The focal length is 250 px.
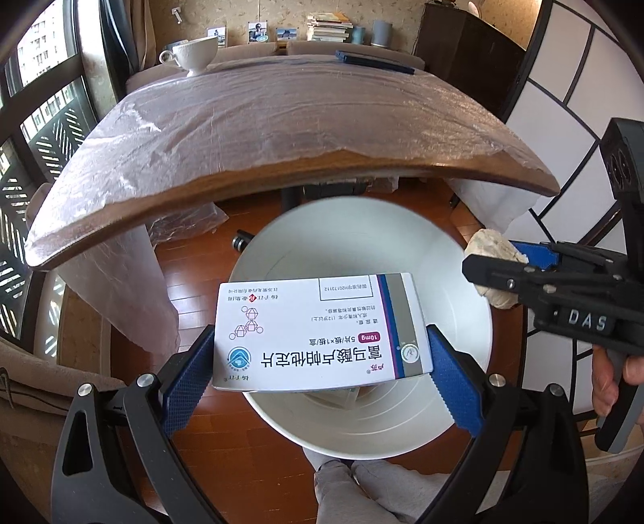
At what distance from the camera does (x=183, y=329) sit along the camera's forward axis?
2.831 feet

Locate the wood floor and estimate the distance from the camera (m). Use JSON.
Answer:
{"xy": [193, 266], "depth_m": 1.005}

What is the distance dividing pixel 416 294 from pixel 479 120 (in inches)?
13.77

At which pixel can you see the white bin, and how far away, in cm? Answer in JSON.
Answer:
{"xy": [463, 335], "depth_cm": 24.2}

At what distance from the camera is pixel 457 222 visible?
4.081ft

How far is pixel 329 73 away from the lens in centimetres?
29.7

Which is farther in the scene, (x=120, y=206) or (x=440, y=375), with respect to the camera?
(x=120, y=206)

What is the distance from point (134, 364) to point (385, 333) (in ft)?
3.403

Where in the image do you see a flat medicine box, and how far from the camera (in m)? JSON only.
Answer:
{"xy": [318, 331], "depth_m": 0.101}

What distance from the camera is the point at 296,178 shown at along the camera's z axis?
16.2 centimetres

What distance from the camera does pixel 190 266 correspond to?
39.50 inches

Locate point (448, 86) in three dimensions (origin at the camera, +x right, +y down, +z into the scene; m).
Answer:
(0.282, -0.393, 0.383)

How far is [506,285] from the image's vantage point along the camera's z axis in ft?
0.357

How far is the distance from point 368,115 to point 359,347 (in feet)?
0.727

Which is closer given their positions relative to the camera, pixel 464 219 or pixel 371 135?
pixel 371 135

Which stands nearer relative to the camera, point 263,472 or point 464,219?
point 263,472

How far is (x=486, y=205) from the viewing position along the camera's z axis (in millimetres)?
412

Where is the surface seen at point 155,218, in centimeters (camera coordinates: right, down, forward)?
(-11.4, -3.3, 14.3)

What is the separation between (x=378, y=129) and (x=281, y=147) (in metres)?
0.095

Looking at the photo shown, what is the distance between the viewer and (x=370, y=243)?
31.4 centimetres
